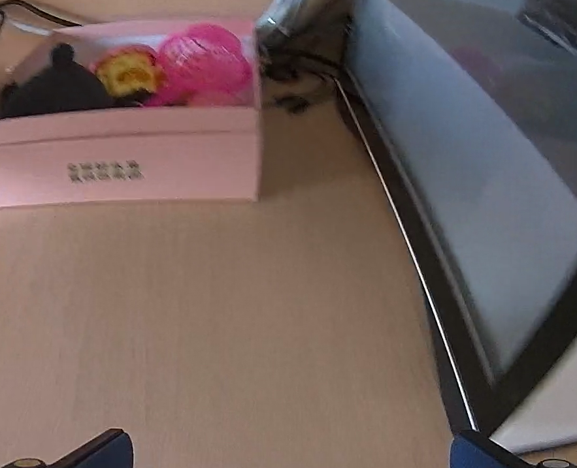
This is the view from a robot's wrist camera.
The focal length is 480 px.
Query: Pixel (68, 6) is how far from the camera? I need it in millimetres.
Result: Looks like 431 millimetres.
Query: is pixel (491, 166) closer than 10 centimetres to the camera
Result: No
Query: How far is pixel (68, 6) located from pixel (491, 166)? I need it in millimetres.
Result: Close to 438 millimetres.
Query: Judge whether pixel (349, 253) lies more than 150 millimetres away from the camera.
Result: Yes
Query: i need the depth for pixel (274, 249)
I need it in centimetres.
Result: Looks like 29.6 centimetres.
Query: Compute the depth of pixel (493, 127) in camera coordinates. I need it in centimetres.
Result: It's 19.9 centimetres away.
